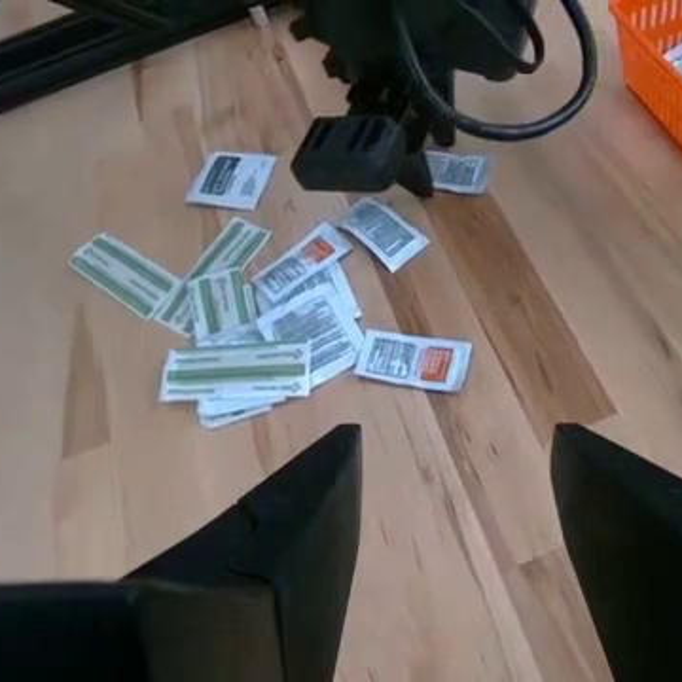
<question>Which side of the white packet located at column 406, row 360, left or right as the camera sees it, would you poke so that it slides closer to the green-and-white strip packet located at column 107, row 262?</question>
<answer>right</answer>
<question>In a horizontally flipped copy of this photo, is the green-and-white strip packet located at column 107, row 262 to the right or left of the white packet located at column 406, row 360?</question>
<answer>right</answer>
